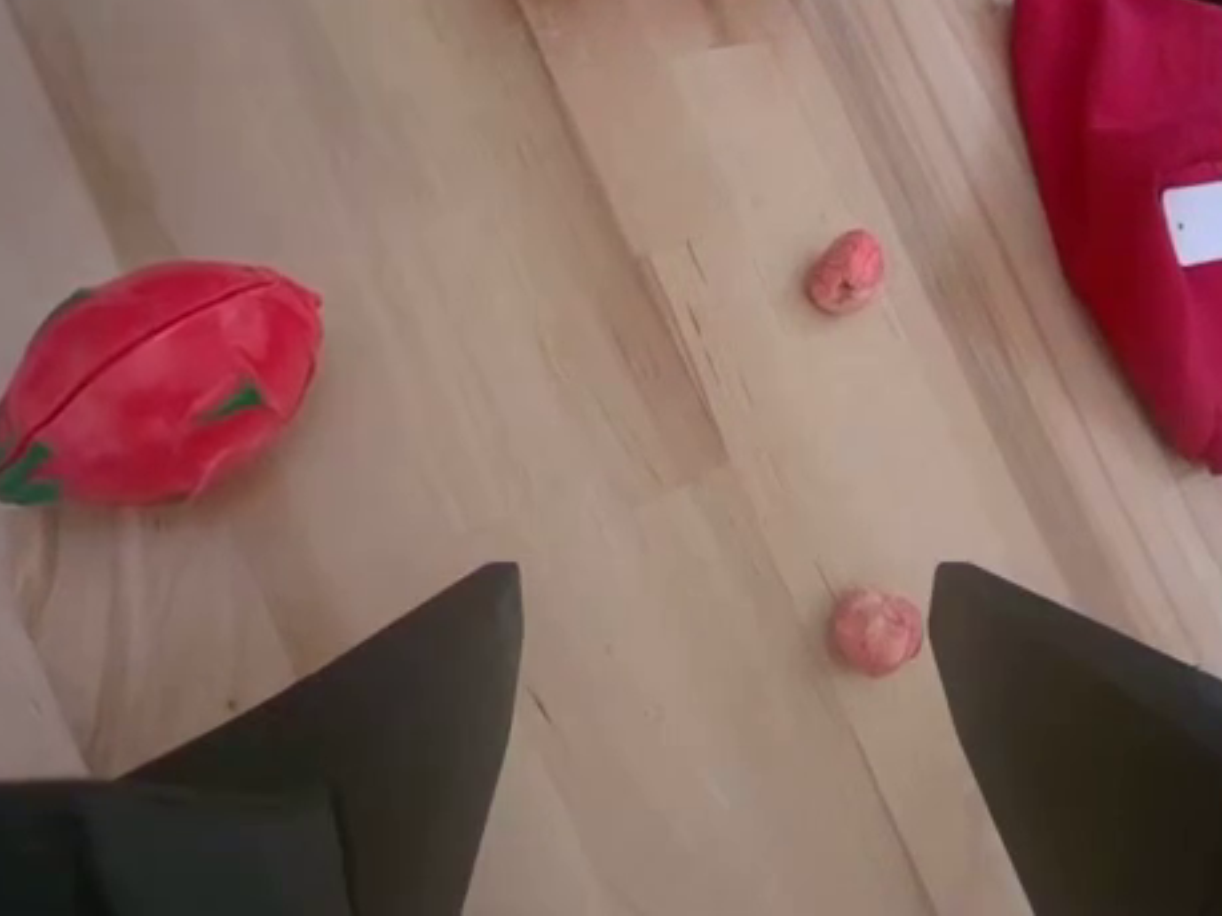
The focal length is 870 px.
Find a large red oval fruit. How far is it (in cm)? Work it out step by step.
Location: (161, 382)
Edge pixels: (143, 270), (148, 502)
Apparent span = sqrt((148 - 143)**2 + (502 - 270)**2) = 232 px
Real span ~ 4.9 cm
Depth = focal length * real span / apparent span = 870 * 4.9 / 232 = 18.4 cm
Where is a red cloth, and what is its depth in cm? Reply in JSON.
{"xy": [1135, 102], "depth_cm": 35.2}
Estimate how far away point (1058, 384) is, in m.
0.35
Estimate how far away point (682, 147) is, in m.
0.30
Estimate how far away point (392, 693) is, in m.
0.07
